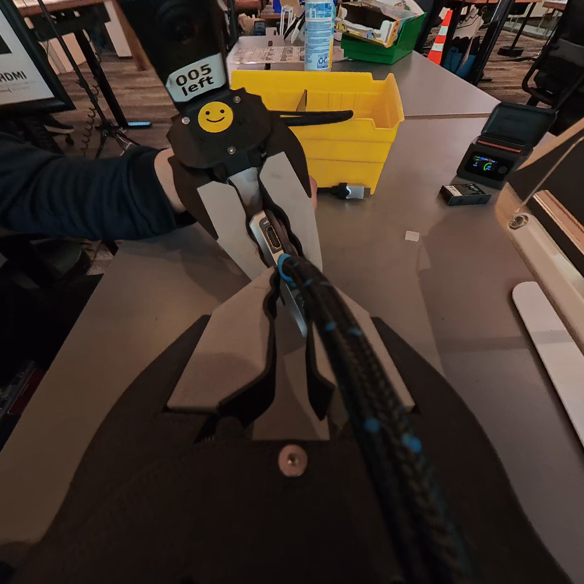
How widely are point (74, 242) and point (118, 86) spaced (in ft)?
11.92

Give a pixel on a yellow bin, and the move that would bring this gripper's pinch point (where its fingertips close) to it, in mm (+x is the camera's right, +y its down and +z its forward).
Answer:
(347, 142), offset (72, -177, 159)

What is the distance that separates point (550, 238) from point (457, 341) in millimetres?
103

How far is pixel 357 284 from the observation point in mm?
269

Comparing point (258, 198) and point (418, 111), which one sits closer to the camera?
point (258, 198)

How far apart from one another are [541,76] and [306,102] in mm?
2555

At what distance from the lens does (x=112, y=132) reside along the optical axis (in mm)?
1773

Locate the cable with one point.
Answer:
(363, 363)

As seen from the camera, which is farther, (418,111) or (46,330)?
(418,111)

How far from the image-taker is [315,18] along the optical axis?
2.198ft

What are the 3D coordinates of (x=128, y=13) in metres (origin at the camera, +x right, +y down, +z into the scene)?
(-0.072, -0.123, 0.108)

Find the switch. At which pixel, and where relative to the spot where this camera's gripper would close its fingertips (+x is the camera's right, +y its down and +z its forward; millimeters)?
(261, 226), offset (-19, -28, 2)

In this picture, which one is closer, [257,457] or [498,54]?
[257,457]

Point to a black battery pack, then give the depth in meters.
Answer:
[466,197], 0.346 meters

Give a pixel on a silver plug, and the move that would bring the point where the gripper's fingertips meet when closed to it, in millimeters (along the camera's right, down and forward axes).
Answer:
(352,192), offset (88, -131, 202)

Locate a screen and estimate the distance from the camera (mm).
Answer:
[488,164], 365 mm

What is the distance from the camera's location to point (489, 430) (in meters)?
0.18

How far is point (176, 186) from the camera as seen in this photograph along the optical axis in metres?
0.17

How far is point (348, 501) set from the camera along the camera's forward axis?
4.4cm

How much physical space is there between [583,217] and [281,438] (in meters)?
0.26

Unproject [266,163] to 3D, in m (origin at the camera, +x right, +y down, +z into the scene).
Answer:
(-0.018, -0.092, 0.175)

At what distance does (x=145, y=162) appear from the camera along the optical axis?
277 mm

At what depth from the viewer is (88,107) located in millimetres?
2771
